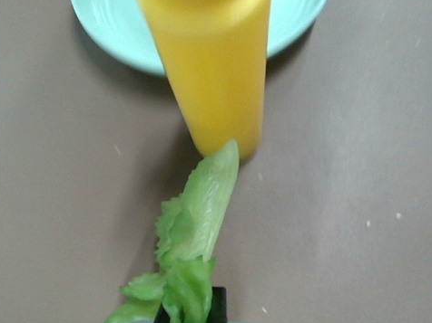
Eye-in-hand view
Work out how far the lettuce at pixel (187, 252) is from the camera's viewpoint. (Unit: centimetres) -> approximately 15.5 cm
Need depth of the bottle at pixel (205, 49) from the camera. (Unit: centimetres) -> approximately 12.2 cm
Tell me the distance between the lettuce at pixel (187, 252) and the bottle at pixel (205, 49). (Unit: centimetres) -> approximately 8.6 cm
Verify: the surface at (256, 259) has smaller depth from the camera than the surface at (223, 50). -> no
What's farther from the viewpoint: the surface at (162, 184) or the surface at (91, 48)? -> the surface at (91, 48)
